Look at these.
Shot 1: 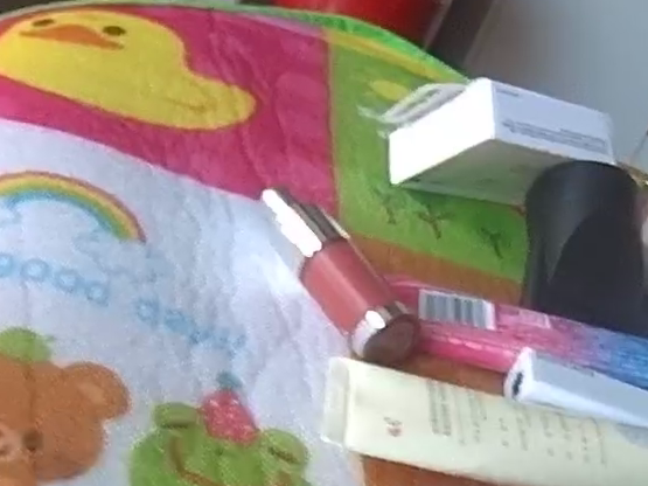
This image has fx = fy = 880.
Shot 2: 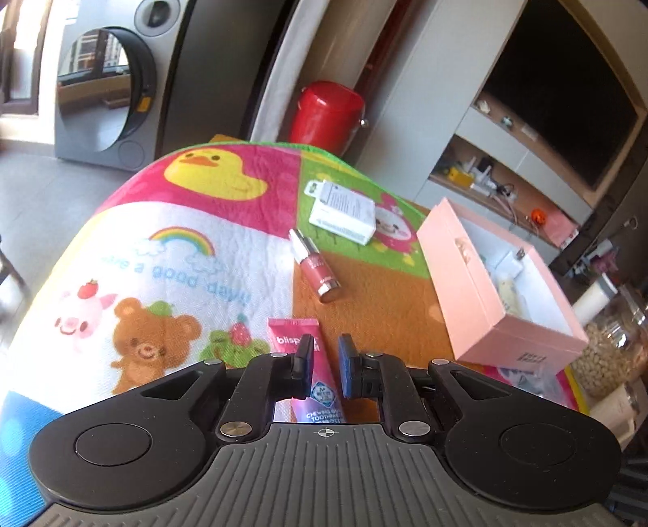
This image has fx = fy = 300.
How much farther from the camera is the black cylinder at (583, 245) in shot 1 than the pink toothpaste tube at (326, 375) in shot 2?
14.2 cm

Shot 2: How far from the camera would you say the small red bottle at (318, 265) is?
24.2 cm

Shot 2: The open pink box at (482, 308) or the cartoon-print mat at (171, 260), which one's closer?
the cartoon-print mat

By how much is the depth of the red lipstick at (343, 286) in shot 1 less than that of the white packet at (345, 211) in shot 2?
5.3 cm

